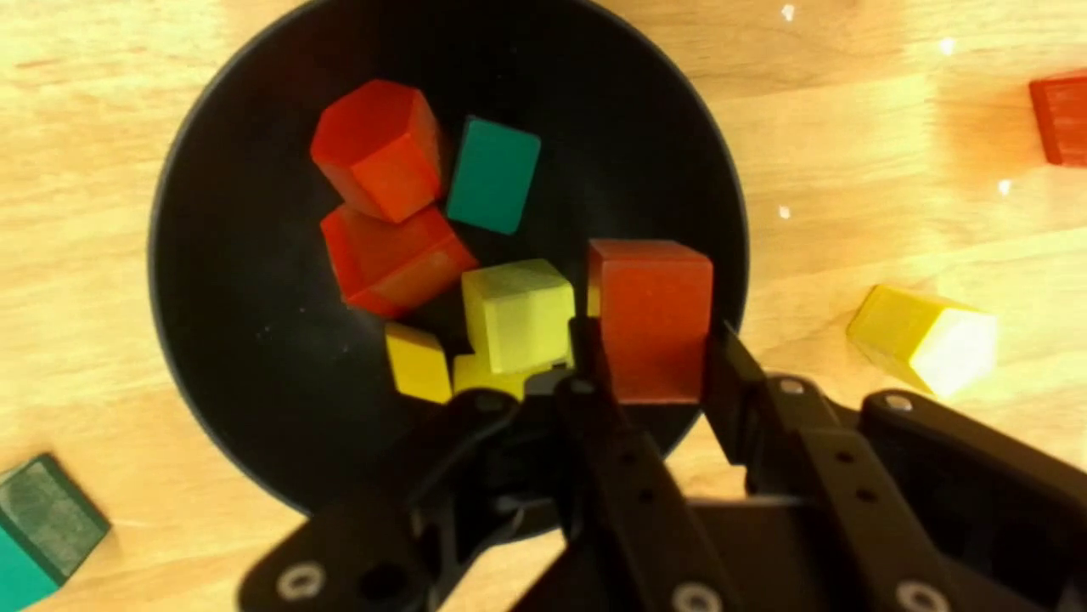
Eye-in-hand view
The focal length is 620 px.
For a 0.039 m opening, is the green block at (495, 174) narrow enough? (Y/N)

Y

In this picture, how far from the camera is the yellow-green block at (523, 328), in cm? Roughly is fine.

About 21 cm

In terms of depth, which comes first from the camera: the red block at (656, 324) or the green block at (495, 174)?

The red block

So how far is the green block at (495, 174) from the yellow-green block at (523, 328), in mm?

About 51 mm

